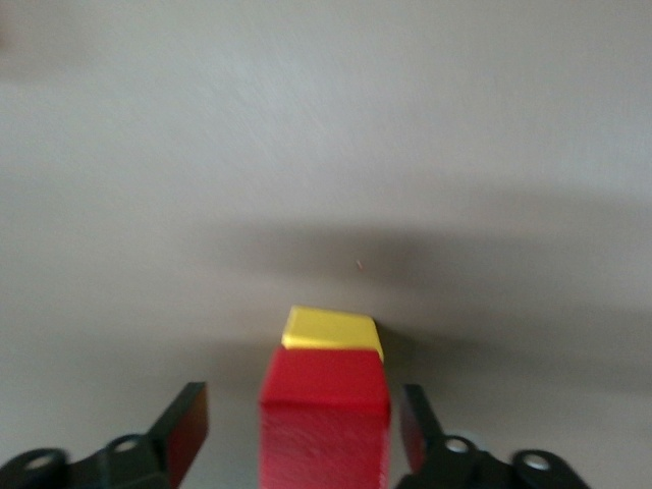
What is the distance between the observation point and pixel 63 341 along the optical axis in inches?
9.87

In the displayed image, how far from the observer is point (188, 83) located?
0.729 ft

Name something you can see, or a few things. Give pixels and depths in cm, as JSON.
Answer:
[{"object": "deep red block", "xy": [326, 418], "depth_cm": 15.7}, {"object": "yellow cube", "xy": [331, 329], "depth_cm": 22.4}]

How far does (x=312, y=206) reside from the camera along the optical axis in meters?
0.234

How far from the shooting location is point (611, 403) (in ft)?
0.834

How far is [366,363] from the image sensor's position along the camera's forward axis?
19.0cm

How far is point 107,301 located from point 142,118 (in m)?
0.114

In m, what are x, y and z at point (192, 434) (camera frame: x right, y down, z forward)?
(-0.048, 0.065, 0.137)

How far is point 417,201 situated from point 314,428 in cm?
13.8

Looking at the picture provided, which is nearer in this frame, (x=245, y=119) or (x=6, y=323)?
(x=245, y=119)

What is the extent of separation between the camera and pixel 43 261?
0.793 ft

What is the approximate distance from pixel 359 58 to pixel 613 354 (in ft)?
0.787

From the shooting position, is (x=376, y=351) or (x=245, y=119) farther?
(x=245, y=119)

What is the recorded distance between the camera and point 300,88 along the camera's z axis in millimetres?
222

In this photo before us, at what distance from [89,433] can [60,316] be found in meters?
0.083

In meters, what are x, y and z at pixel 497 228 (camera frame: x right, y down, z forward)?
(0.101, -0.012, 0.235)

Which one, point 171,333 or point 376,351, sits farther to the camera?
point 171,333

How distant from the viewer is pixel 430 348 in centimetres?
24.9
